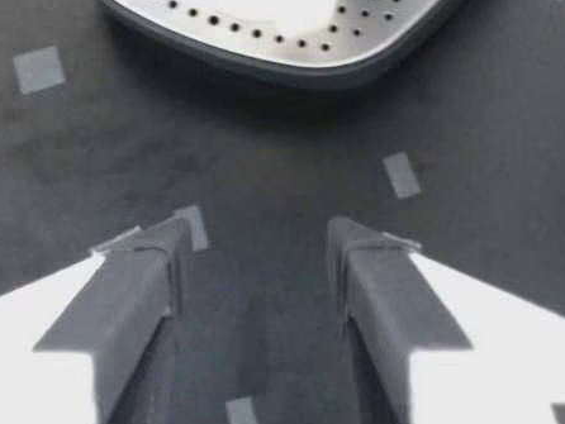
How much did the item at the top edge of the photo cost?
Can't tell from the photo.

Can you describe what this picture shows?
Two grey and white gripper fingers reach over a dark surface marked with a few pale patches, with part of a silvery, rounded object with small holes at the top.

If I'm looking through this camera, how far away is the spot at x=231, y=22 in m?
Around 0.326 m

Distance of the surface at x=265, y=198 from the lens in m?
Around 0.335 m

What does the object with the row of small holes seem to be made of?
It looks like metal, though it could be silvery plastic.

